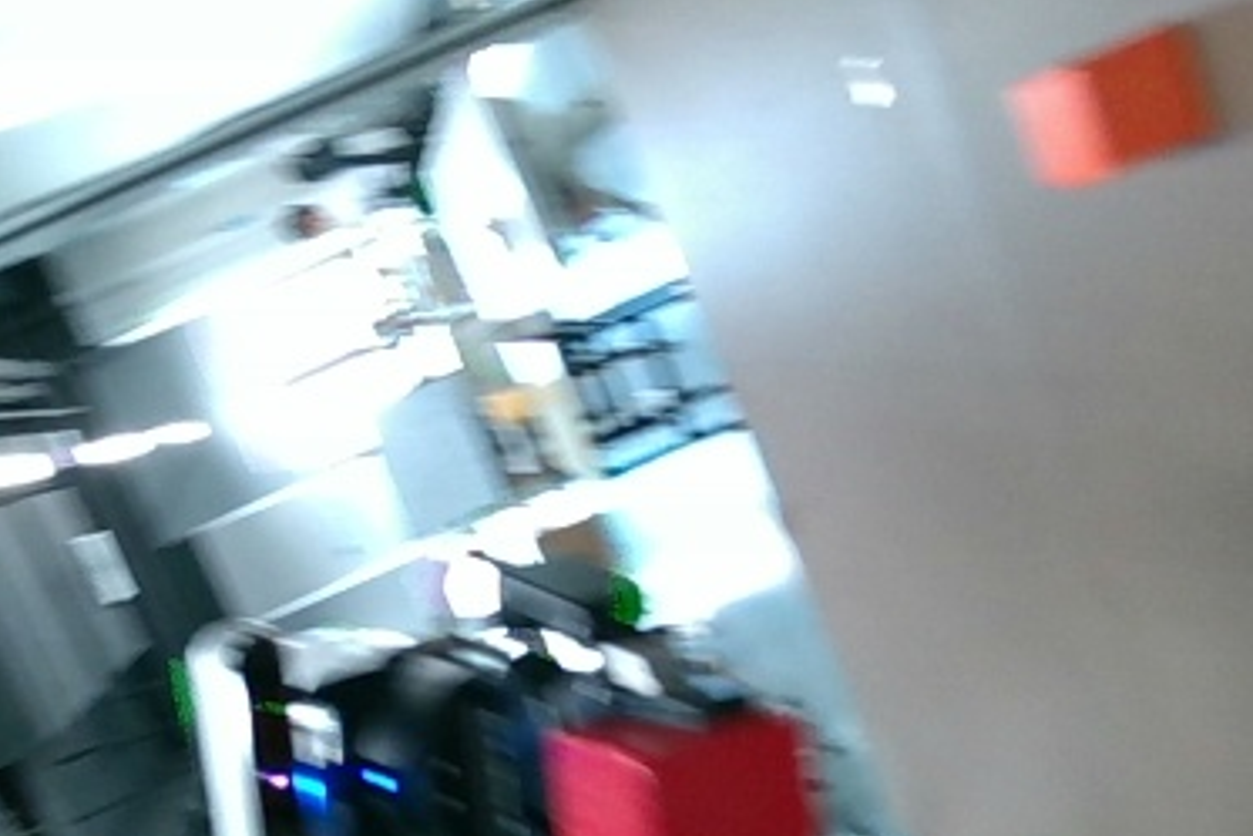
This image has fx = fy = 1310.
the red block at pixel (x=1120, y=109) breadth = 48 mm
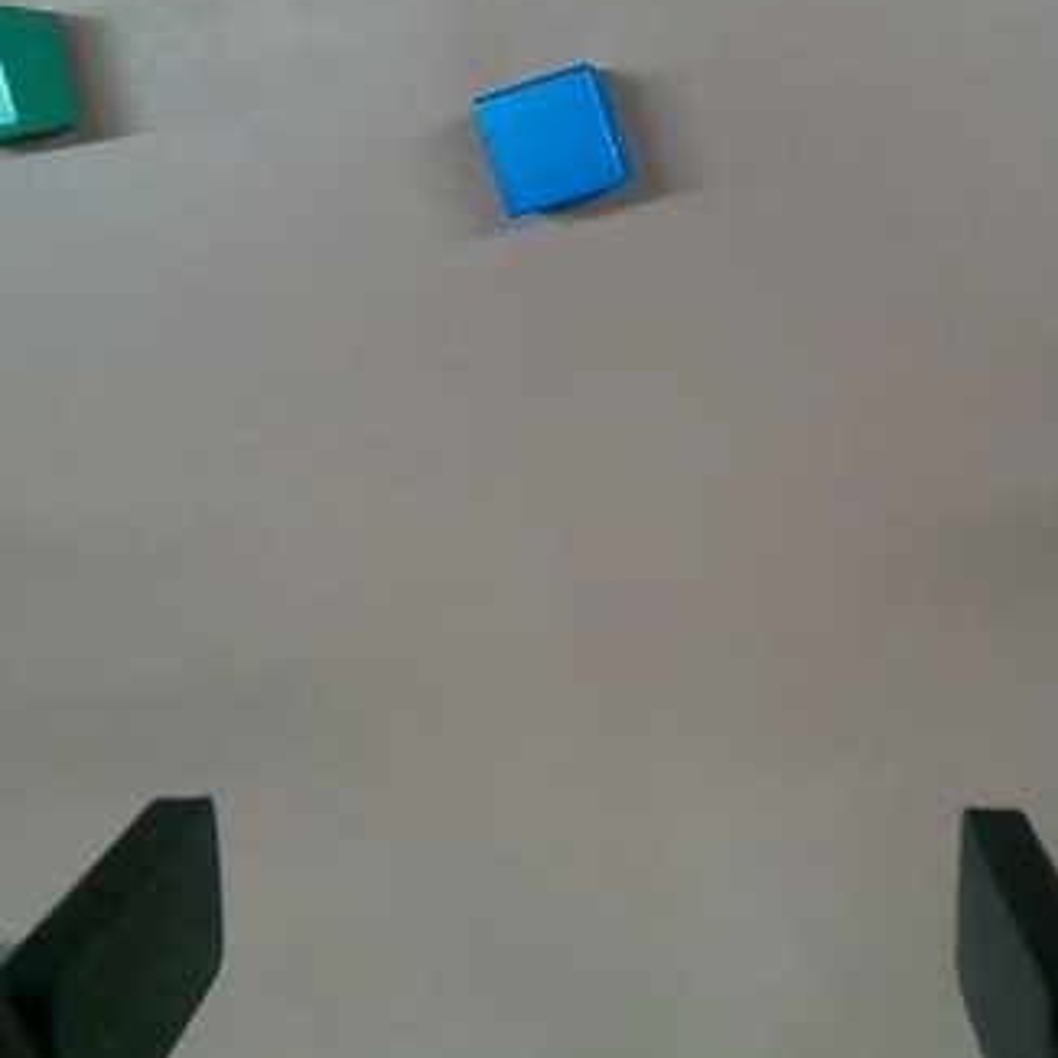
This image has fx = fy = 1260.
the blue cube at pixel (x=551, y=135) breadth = 52 mm
